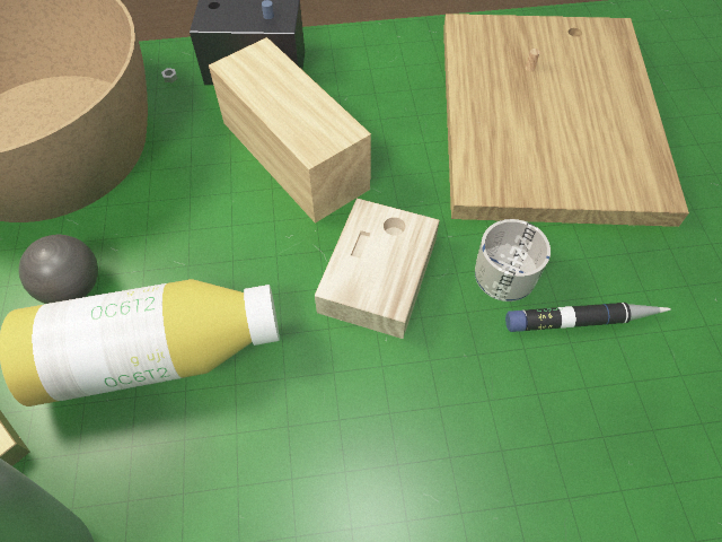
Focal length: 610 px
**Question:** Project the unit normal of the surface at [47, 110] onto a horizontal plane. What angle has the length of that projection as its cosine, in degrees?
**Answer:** 90 degrees

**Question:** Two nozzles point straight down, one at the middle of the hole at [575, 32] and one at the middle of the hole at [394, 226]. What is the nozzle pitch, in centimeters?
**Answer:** 23 centimetres

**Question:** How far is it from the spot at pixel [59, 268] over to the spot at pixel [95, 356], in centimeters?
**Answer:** 6 centimetres

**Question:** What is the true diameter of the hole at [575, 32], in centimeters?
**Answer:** 1 centimetre

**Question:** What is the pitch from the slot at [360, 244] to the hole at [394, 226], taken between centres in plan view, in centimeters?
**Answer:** 2 centimetres

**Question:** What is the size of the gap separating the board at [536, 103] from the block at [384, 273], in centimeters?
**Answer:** 2 centimetres

